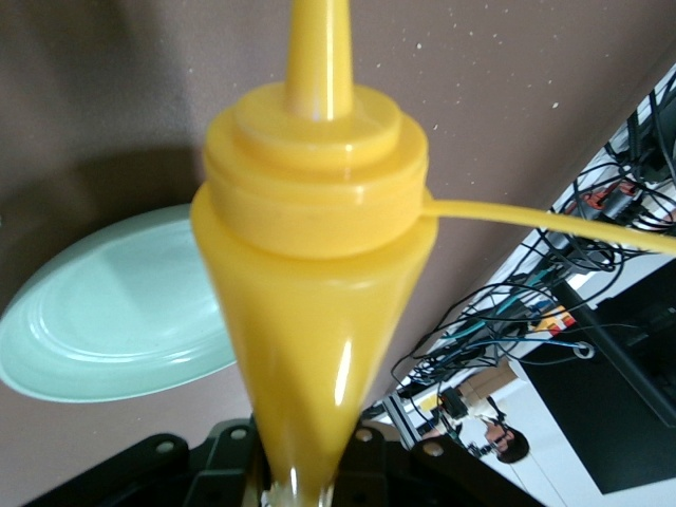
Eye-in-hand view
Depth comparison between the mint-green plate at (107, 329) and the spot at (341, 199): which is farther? The mint-green plate at (107, 329)
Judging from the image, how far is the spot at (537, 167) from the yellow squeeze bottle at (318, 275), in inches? 16.2 in
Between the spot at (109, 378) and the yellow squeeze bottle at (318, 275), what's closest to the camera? The yellow squeeze bottle at (318, 275)
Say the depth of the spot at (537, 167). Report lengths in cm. 41.4 cm
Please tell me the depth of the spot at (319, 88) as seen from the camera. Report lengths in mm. 68 mm
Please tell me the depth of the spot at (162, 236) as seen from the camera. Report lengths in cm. 21.7 cm
